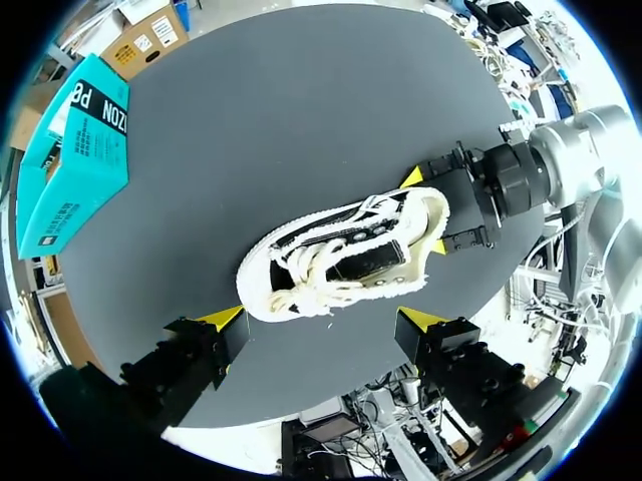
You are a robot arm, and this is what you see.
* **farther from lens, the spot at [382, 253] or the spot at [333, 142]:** The spot at [333, 142].
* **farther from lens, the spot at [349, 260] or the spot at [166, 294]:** The spot at [166, 294].
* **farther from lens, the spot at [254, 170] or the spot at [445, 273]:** The spot at [445, 273].
